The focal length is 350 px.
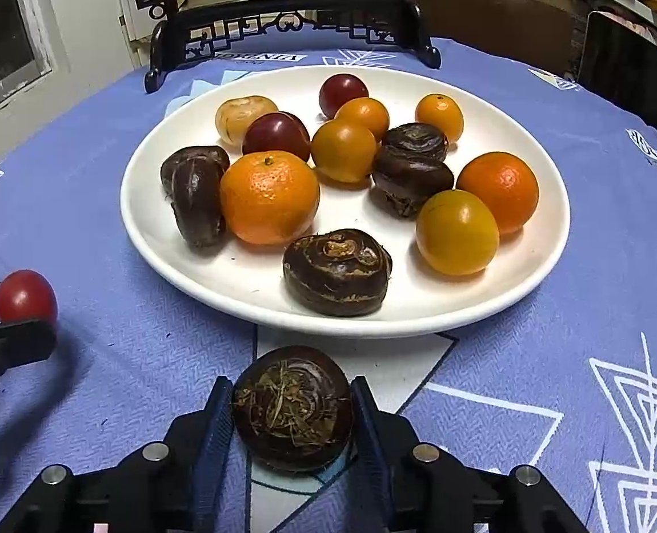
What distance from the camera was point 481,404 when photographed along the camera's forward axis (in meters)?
0.122

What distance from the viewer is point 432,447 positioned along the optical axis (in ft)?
0.255

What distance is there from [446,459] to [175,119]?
246 mm

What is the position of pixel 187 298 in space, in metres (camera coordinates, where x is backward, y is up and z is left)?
(-0.154, -0.014, 0.066)

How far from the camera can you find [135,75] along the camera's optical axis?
43.1cm

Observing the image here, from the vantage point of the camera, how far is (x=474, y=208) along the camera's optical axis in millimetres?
136

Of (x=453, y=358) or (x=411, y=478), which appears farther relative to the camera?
(x=453, y=358)

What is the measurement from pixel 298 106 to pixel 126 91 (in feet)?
0.988

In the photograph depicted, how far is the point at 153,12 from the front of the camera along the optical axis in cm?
35.0

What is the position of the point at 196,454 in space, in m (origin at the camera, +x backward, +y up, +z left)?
(-0.073, -0.046, 0.032)

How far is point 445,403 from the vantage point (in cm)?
12.3

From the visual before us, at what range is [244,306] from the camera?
11.1 centimetres

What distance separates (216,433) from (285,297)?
0.220 ft

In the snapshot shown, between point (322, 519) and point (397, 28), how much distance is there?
0.564 m

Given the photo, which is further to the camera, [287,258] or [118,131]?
[118,131]

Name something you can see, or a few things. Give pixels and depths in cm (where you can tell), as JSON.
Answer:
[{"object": "tomato", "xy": [24, 297], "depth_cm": 9.5}, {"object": "dark brown water chestnut", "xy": [293, 408]}]

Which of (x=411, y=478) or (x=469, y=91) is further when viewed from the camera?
(x=469, y=91)

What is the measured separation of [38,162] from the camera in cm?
26.4
